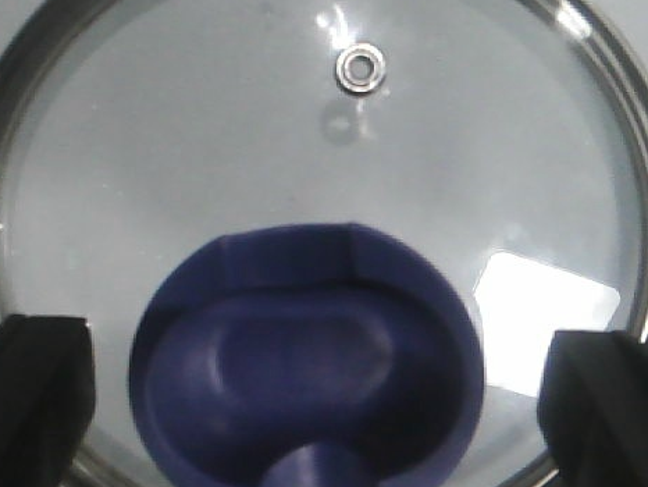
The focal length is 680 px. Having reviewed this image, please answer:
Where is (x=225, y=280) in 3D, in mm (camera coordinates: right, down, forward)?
(-16, 6, 114)

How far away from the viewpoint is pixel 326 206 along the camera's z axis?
0.544 feet

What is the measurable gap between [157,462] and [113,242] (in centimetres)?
6.7

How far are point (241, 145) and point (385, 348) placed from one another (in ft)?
0.214

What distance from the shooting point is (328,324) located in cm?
12.1

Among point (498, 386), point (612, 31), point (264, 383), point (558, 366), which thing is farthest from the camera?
point (498, 386)

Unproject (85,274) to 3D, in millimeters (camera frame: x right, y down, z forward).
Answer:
(-60, 8, 172)

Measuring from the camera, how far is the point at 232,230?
0.551 ft

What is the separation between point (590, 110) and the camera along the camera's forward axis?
158 millimetres

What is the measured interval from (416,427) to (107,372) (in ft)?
0.302

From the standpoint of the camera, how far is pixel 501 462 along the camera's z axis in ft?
0.613

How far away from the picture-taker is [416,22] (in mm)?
152

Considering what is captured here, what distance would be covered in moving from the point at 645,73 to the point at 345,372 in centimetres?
9.6

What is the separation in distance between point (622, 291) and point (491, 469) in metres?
0.059

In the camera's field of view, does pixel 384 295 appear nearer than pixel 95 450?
Yes

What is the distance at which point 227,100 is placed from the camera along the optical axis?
0.519 ft

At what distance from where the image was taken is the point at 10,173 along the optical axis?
16.4 centimetres

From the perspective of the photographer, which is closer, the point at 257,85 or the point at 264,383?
the point at 264,383

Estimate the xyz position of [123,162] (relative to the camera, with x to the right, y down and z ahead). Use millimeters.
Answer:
(-48, -20, 163)

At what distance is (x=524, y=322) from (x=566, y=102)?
5.5cm

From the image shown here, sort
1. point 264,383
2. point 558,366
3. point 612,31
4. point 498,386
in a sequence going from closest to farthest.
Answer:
point 558,366 → point 264,383 → point 612,31 → point 498,386

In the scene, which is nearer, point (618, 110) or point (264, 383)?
point (264, 383)

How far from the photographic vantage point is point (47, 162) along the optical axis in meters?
0.163
